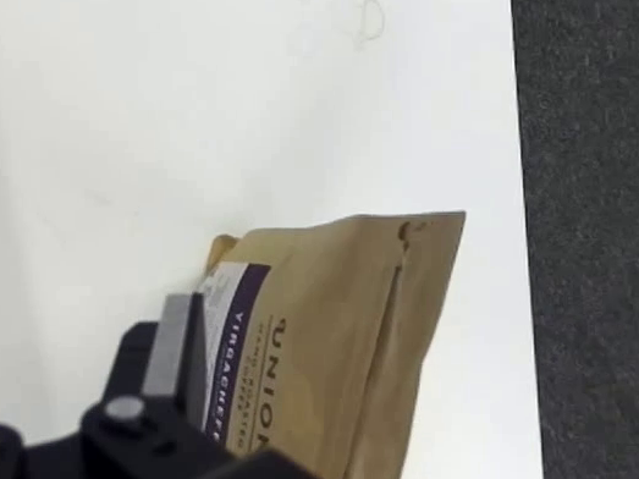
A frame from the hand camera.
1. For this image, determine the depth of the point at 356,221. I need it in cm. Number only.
27.2
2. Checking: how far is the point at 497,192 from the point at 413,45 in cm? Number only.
10.1
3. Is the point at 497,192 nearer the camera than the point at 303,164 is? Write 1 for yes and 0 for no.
0
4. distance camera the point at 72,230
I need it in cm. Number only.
36.6
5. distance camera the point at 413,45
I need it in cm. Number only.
45.9
